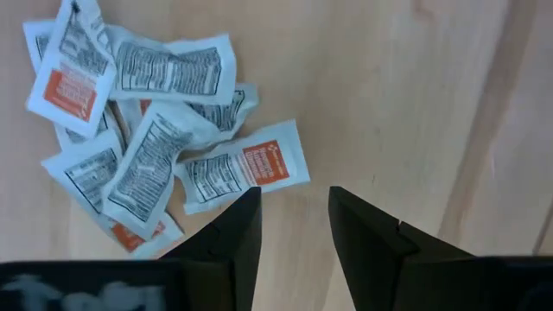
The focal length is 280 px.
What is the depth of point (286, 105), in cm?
12.2
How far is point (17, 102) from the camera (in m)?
0.13
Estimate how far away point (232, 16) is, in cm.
11.7
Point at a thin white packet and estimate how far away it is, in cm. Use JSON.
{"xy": [260, 160], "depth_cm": 12.1}
